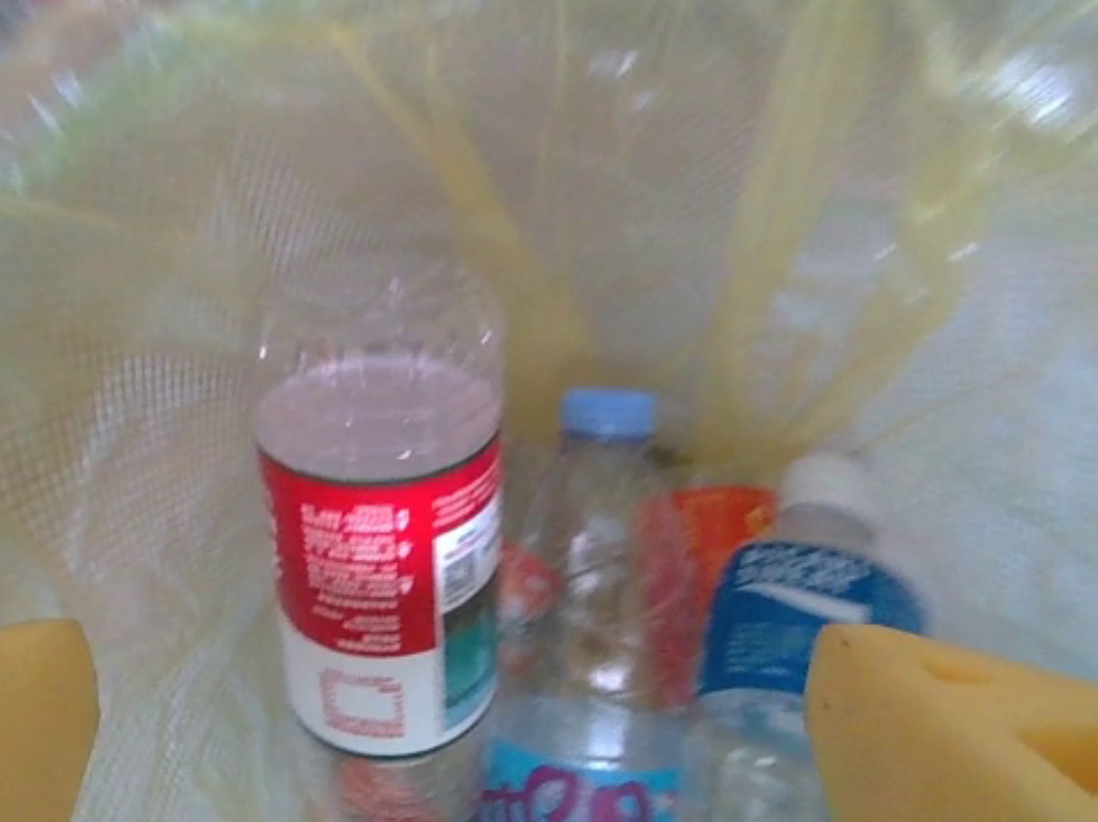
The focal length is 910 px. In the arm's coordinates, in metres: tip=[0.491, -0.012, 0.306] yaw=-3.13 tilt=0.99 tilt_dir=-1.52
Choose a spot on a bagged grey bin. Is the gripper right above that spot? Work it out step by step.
Bagged grey bin: at (51, 239)
Going straight down, the gripper lands at: (487, 801)
Error right in the picture ≈ -0.072 m
Error up in the picture ≈ 0.078 m
Picture right, in the arm's axes = (cos(yaw), sin(yaw)) = (cos(-3.13), sin(-3.13)) = (-1.000, -0.012)
Picture up, in the arm's axes = (-sin(yaw), cos(yaw)) = (0.012, -1.000)
Move = error right × picture right + error up × picture up = -0.072 × (-1.000, -0.012) + 0.078 × (0.012, -1.000) = (0.073, -0.077) m
Goal = tip + move = (0.491, -0.012) + (0.073, -0.077) = (0.564, -0.089) m
Distance to move = √(0.073² + (-0.077)²) = 0.106 m
Lined up (within 0.02 m)? 0.106 ≥ 0.02, so no
